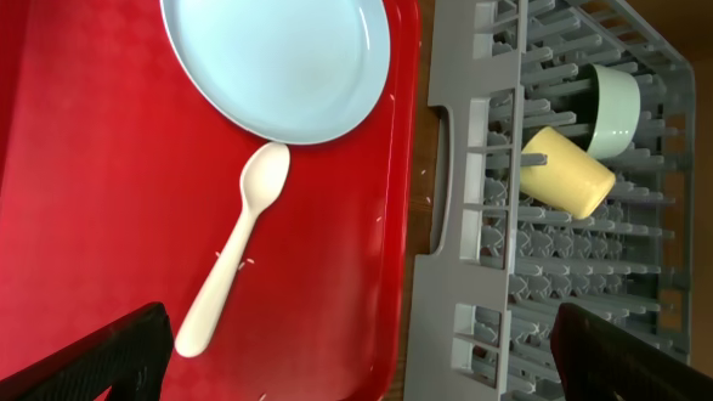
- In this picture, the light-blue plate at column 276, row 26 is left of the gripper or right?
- left
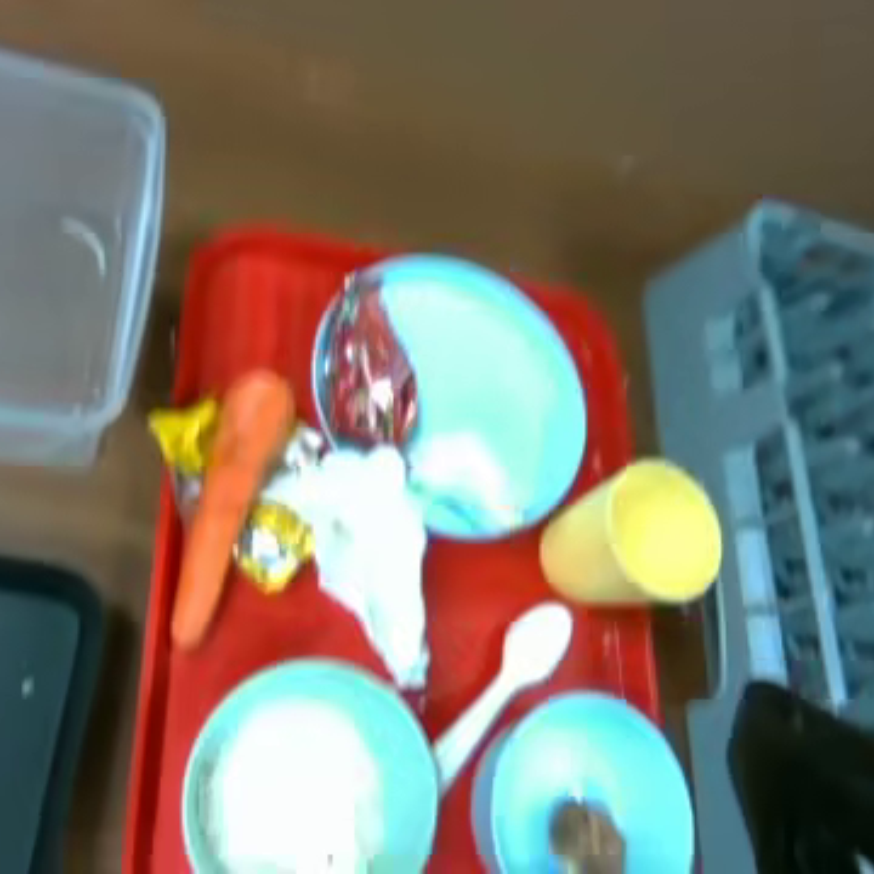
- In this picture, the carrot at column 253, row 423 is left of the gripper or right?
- left
